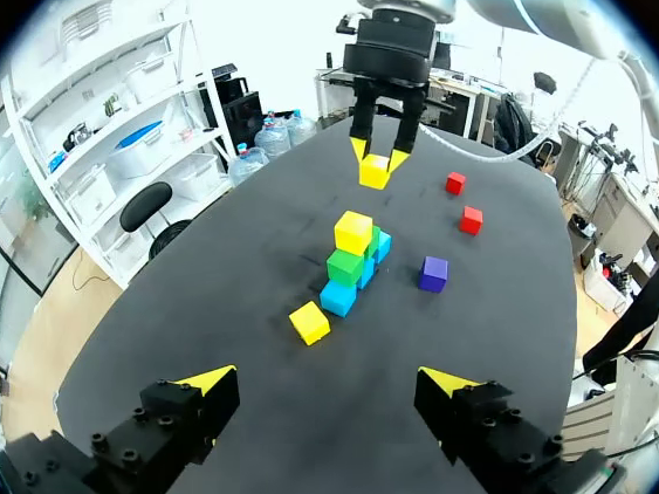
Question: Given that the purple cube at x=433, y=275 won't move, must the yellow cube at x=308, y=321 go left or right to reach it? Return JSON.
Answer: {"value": "right"}

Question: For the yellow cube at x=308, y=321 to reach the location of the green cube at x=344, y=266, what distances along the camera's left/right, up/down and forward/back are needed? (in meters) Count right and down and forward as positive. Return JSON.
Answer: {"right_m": 0.037, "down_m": -0.057, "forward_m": -0.002}

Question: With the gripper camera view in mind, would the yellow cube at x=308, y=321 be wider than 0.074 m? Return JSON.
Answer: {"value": false}

